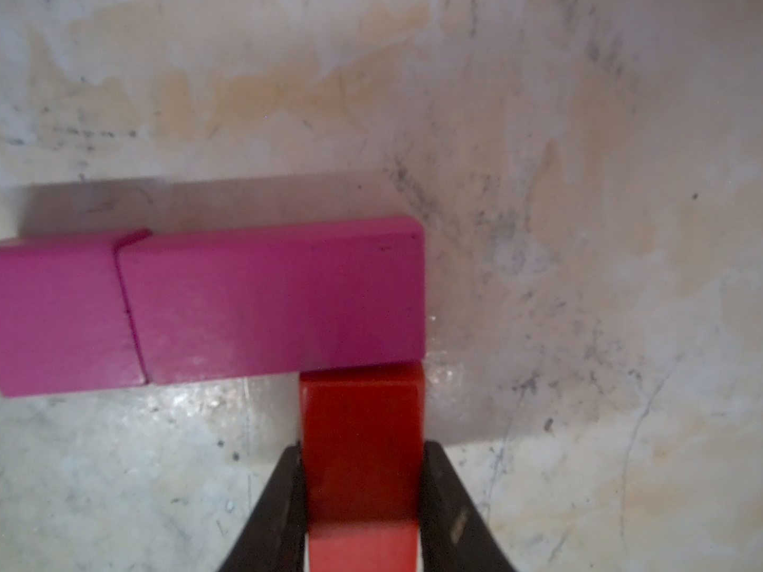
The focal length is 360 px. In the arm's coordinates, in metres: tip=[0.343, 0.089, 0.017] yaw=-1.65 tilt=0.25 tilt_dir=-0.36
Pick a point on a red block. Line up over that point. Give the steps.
Red block: pixel (361, 405)
Spot straight below the gripper: (359, 475)
Gap right in the image: about -0.001 m
Gap up in the image: about 0.025 m
Image right, in the arm's axes = (cos(yaw), sin(yaw)) = (cos(-1.65), sin(-1.65)) = (-0.079, -0.997)
Image up, in the arm's axes = (-sin(yaw), cos(yaw)) = (0.997, -0.079)
Move = gap right * image right + gap up * image up = -0.001 * (-0.079, -0.997) + 0.025 * (0.997, -0.079) = (0.025, -0.001) m
Goal = tip + move = (0.343, 0.089) + (0.025, -0.001) = (0.368, 0.088) m
Distance to move = sqrt(0.025^2 + (-0.001)^2) = 0.025 m
Lined up before the move (within 0.02 m)? 0.025 >= 0.02, so no
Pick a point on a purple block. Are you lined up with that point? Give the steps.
Purple block: pixel (297, 298)
Spot straight below the gripper: (359, 475)
Gap right in the image: about -0.014 m
Gap up in the image: about 0.049 m
Image right, in the arm's axes = (cos(yaw), sin(yaw)) = (cos(-1.65), sin(-1.65)) = (-0.079, -0.997)
Image up, in the arm's axes = (-sin(yaw), cos(yaw)) = (0.997, -0.079)
Move = gap right * image right + gap up * image up = -0.014 * (-0.079, -0.997) + 0.049 * (0.997, -0.079) = (0.050, 0.010) m
Goal = tip + move = (0.343, 0.089) + (0.050, 0.010) = (0.393, 0.099) m
Distance to move = sqrt(0.050^2 + 0.010^2) = 0.051 m
Lined up (within 0.02 m)? 0.051 >= 0.02, so no
